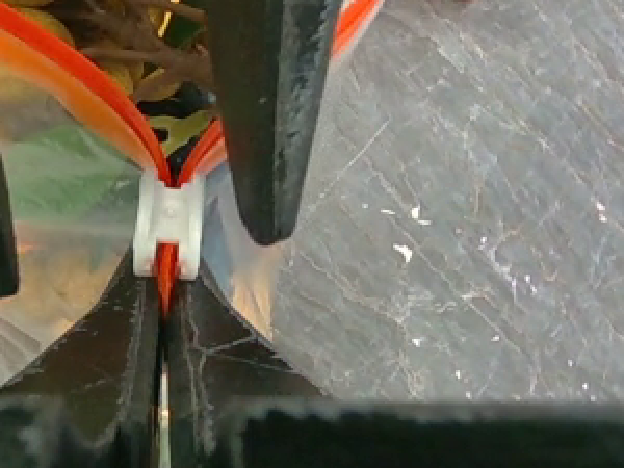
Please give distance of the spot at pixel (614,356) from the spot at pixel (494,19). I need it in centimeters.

About 21.1 cm

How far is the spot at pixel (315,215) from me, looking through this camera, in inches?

About 16.5 in

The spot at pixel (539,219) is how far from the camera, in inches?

About 19.1 in

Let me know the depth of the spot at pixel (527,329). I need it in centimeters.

About 45.4 cm

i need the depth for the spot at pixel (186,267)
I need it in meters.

About 0.119 m

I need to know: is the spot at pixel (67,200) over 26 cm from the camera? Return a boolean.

False

